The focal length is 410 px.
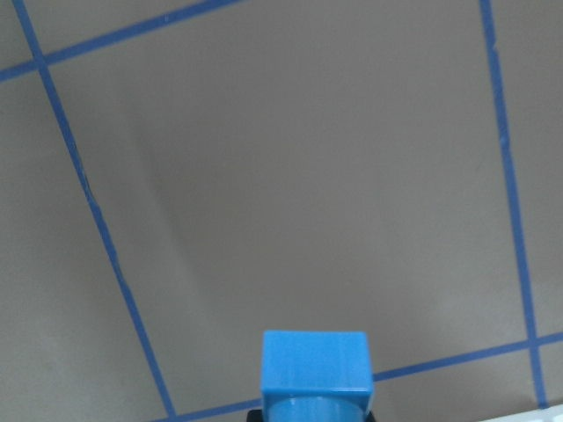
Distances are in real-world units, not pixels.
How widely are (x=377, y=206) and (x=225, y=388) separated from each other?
0.259 m

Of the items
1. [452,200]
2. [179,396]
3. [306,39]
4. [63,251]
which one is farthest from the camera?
[179,396]

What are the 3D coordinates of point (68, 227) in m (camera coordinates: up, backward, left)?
(-0.014, -0.419, 0.219)

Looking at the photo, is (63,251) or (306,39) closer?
(306,39)

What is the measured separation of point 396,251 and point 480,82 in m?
0.175

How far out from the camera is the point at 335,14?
14.25 inches

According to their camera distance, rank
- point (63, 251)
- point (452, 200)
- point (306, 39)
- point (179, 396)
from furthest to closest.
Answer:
point (179, 396)
point (63, 251)
point (452, 200)
point (306, 39)

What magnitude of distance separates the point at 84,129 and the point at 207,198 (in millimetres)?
135

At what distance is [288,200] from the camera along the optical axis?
0.402 m

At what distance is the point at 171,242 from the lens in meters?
0.417

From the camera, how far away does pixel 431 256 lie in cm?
40.7

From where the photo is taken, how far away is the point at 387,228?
15.87 inches

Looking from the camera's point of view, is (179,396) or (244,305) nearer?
(244,305)

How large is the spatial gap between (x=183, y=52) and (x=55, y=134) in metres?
0.149

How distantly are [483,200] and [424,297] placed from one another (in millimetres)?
113

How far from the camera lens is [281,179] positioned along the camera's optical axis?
397mm

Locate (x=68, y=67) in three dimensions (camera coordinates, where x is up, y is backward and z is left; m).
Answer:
(0.137, -0.383, 0.201)

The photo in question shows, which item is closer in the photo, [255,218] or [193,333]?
[255,218]

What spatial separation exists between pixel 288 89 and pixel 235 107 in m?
0.053

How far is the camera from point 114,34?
375 millimetres

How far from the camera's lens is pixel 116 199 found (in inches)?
16.13

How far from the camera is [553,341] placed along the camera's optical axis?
0.421m

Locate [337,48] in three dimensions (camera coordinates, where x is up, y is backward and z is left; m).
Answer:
(0.148, -0.368, -0.050)
